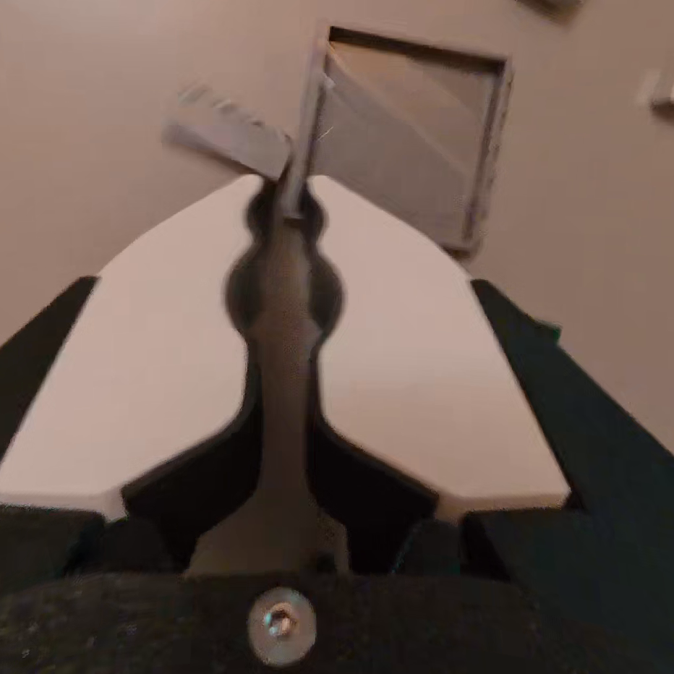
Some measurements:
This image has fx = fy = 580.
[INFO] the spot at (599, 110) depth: 14.8 centimetres.
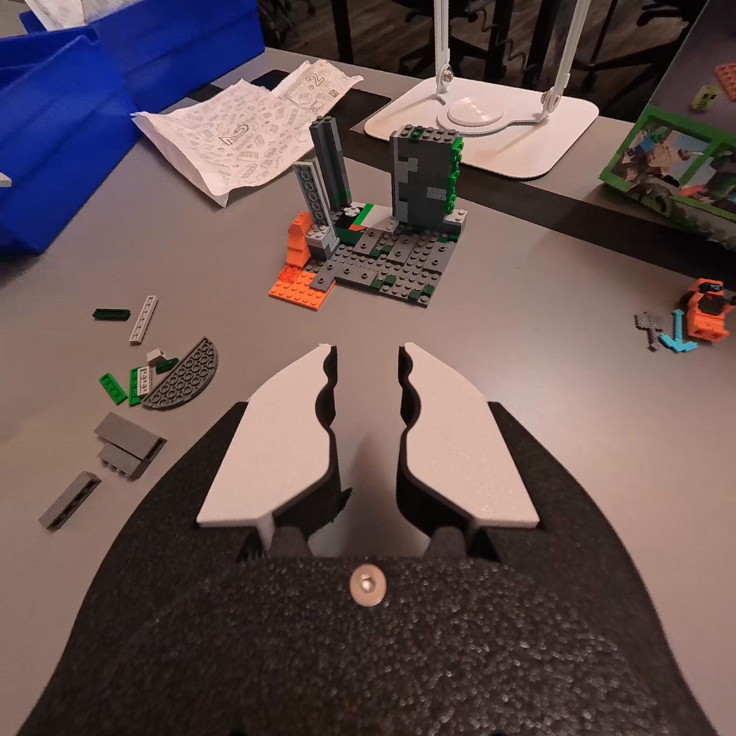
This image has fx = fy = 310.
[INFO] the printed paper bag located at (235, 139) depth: 40.1 centimetres.
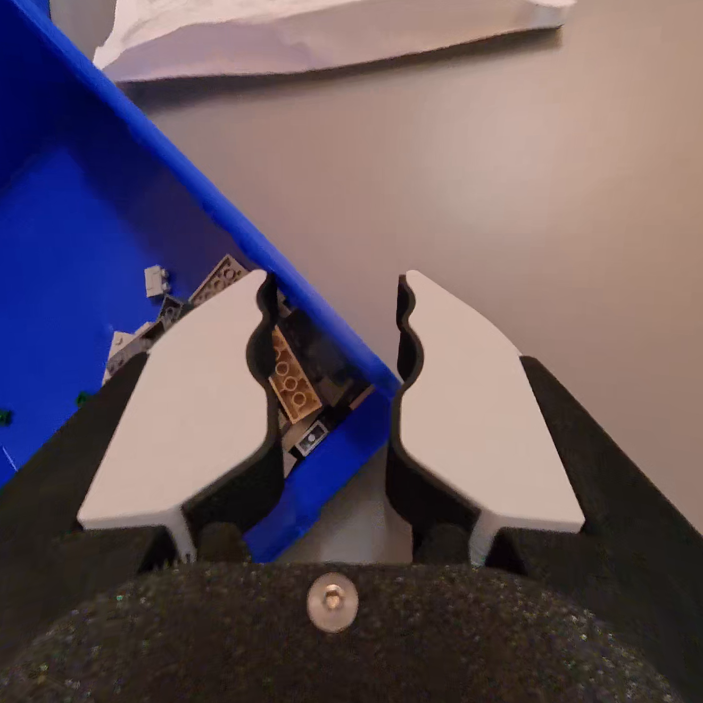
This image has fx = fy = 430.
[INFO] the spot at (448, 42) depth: 20.4 centimetres.
